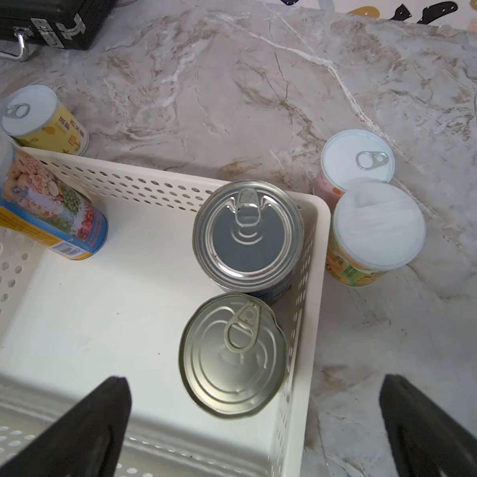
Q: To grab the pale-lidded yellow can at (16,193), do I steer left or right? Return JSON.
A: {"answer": "left"}
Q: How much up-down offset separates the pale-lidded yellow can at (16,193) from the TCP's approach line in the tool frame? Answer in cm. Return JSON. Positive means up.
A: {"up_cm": 2.0}
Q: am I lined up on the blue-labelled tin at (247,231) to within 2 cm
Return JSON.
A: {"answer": true}
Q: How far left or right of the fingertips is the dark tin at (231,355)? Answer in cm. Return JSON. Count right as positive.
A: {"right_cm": -1.8}
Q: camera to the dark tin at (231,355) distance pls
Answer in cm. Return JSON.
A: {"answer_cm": 18.0}
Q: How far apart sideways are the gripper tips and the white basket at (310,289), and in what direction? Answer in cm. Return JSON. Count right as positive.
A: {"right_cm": 4.2}
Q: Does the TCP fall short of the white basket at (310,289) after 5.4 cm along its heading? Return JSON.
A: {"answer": true}
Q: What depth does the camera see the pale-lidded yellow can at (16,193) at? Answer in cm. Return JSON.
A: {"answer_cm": 21.7}
